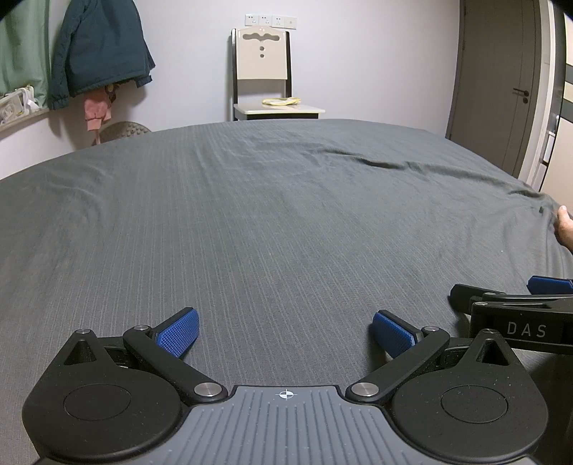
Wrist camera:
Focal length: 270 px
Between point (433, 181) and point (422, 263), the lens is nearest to point (422, 263).
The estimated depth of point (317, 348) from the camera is 13.2 centimetres.
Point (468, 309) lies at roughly 14.0 centimetres from the camera.
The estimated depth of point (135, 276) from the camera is 16.4 centimetres.
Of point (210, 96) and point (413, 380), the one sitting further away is point (210, 96).
